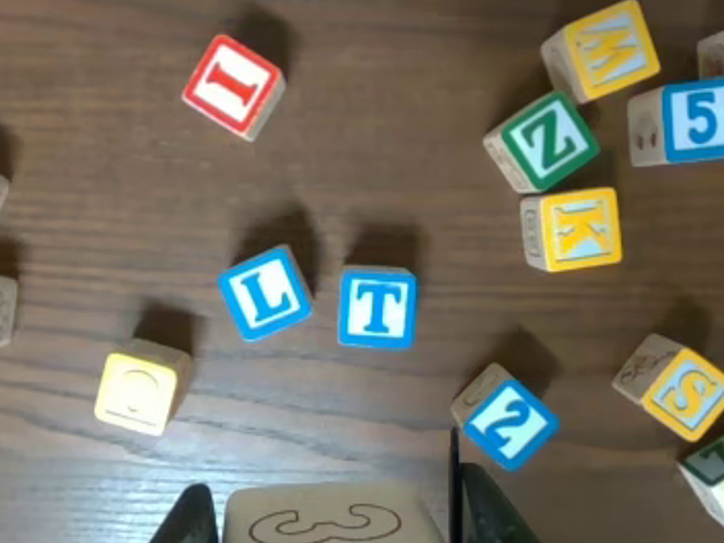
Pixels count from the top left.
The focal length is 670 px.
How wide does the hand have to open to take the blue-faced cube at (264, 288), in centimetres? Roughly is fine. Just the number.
3

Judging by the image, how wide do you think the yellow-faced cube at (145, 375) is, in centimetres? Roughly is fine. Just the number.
3

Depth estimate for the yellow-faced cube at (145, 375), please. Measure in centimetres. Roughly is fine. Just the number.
28

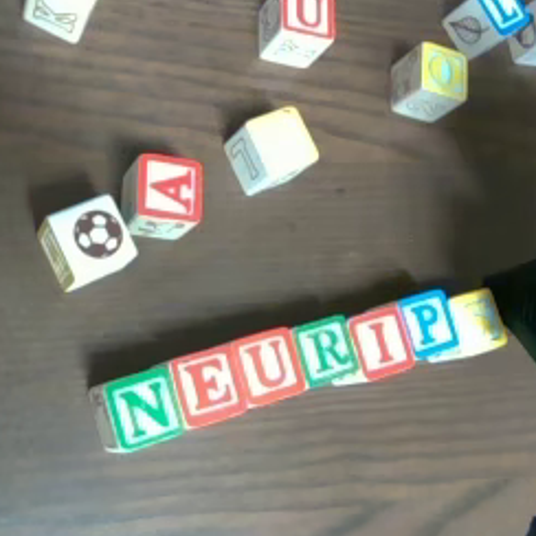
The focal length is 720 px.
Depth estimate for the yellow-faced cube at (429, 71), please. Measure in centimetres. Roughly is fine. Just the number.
38

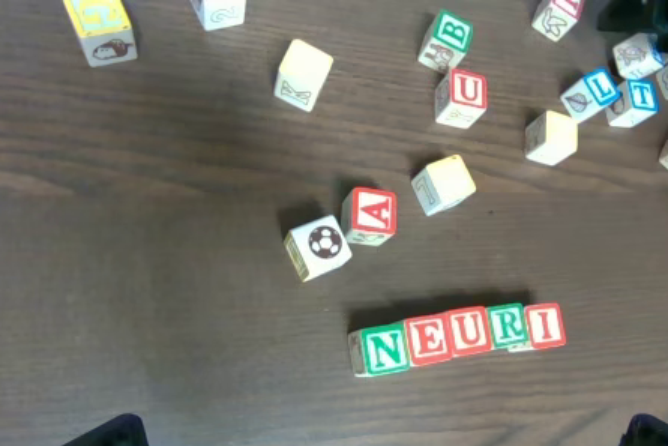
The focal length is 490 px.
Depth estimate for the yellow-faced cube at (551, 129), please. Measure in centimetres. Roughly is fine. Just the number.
39

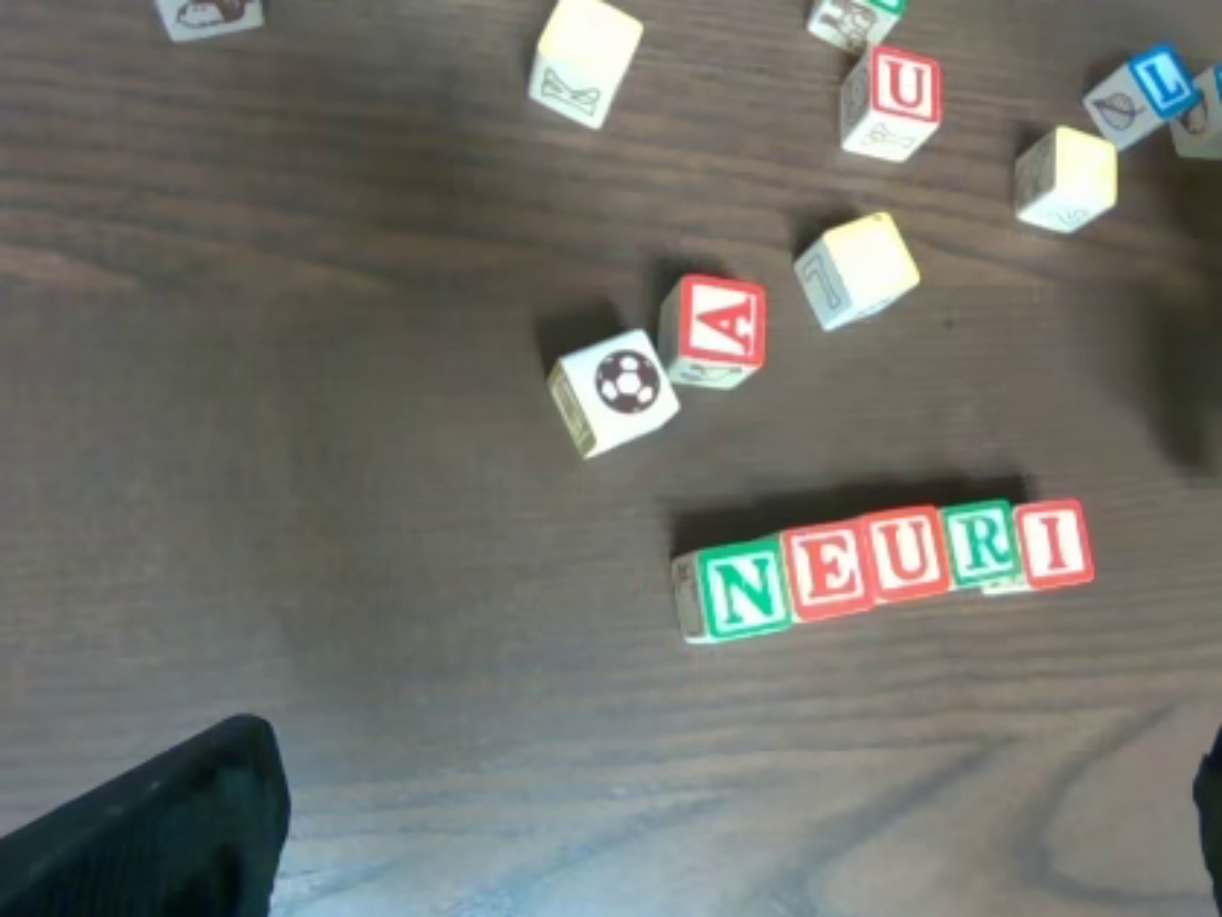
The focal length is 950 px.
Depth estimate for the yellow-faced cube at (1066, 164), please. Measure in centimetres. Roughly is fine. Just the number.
39

